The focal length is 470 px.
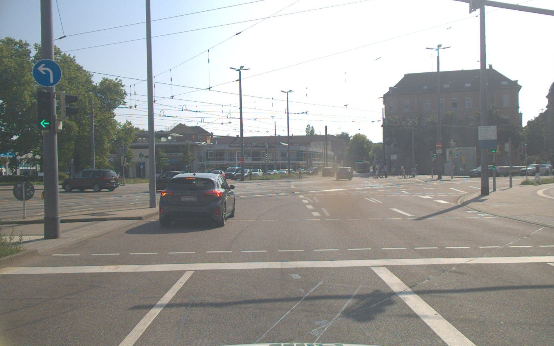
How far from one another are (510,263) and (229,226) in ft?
24.1

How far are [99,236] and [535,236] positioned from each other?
1043 cm

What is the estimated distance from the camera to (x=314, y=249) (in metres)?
9.07

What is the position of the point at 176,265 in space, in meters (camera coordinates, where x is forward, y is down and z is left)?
(7.47, 1.46, 1.68)

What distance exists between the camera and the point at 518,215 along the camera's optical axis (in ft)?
52.8

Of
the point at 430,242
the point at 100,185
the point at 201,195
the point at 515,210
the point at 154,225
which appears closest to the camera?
the point at 430,242

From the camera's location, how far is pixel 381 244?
9.64m

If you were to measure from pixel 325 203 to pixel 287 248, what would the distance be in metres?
12.3

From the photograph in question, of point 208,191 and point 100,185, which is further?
point 100,185

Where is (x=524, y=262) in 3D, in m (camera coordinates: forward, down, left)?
(7.98, 1.50, -4.16)

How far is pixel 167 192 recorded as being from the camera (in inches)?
481

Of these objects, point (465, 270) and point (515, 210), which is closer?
point (465, 270)

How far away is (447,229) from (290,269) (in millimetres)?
6542

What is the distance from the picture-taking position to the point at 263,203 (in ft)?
69.3

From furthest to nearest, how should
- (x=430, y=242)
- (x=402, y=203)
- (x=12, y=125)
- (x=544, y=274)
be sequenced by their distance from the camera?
(x=12, y=125) > (x=402, y=203) > (x=430, y=242) > (x=544, y=274)

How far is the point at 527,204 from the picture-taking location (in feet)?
63.5

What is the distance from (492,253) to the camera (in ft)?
29.0

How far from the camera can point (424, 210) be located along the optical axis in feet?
60.7

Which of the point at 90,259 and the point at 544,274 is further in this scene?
the point at 90,259

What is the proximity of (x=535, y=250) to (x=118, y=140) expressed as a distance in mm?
77841

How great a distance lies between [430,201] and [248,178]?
42679mm

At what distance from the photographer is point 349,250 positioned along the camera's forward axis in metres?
9.15

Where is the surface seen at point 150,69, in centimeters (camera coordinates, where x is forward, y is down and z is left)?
(1789, -370, 502)
